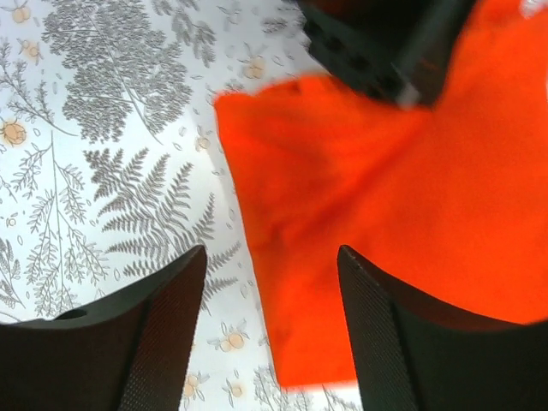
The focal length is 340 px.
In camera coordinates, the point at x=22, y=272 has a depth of twenty-eight centimetres.
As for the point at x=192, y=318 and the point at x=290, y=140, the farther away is the point at x=290, y=140.
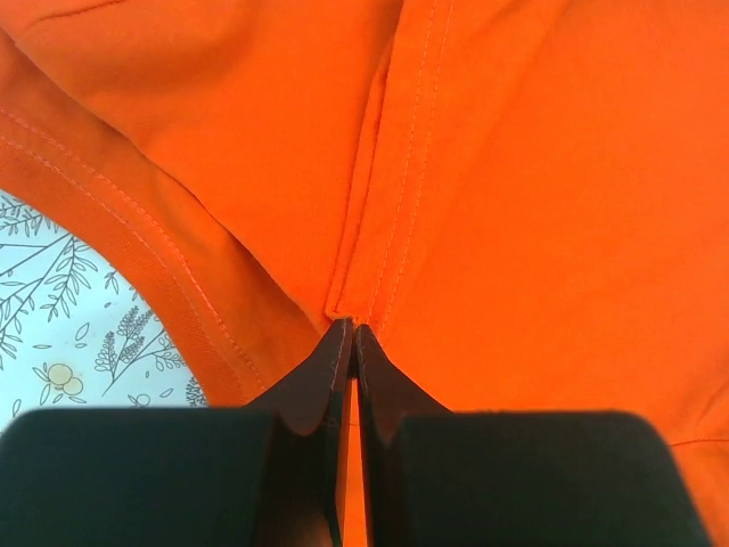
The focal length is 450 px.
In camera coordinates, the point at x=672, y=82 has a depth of twenty centimetres.
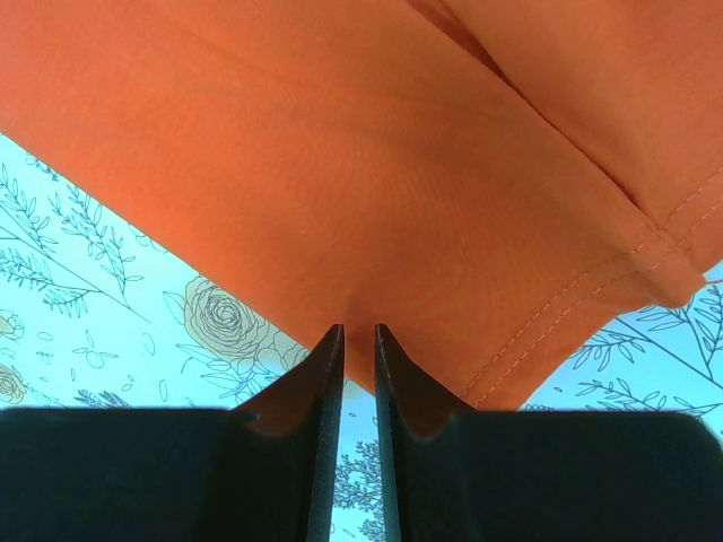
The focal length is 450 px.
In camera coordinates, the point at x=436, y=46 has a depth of eleven centimetres.
